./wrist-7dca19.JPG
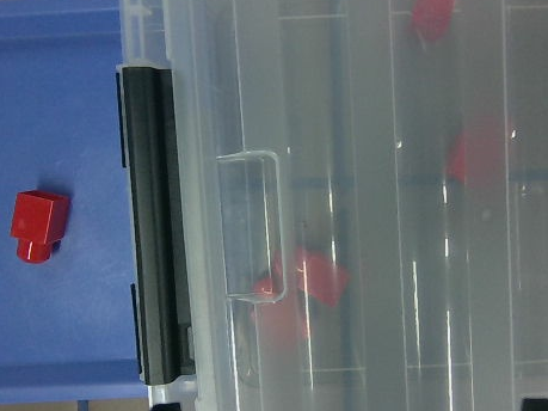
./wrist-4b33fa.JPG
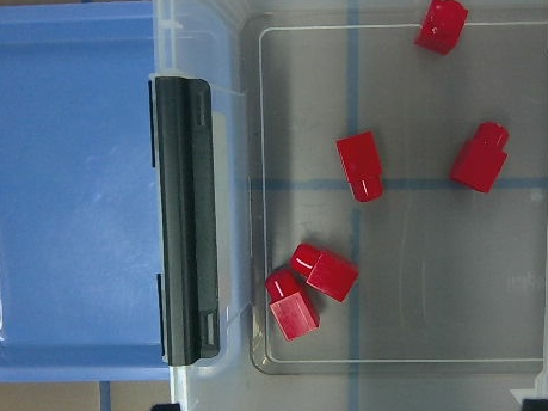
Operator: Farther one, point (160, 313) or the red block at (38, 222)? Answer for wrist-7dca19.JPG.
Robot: red block at (38, 222)
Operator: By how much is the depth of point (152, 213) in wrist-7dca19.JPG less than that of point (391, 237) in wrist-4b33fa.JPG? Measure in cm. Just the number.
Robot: 19.4
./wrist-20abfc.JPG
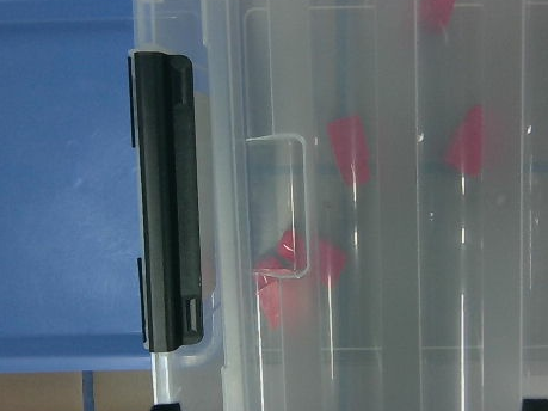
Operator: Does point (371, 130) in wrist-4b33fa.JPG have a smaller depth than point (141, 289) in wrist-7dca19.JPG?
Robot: no
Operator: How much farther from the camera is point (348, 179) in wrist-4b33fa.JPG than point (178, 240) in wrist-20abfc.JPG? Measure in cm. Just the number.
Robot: 13.1
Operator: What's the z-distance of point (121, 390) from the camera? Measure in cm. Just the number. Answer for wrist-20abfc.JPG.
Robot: 53.0
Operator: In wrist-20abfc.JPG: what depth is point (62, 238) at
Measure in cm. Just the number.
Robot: 51.8
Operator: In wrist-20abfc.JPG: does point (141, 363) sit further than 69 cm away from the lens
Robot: no
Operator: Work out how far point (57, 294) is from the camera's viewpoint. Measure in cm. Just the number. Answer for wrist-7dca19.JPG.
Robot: 50.1
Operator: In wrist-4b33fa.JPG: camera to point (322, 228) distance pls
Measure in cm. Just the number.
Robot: 50.8
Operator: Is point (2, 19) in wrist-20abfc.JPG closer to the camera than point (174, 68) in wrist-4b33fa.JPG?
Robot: no
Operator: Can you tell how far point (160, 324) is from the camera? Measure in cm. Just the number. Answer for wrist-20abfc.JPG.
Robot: 33.2
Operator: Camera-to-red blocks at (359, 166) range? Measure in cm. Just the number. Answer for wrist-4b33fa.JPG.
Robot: 46.4
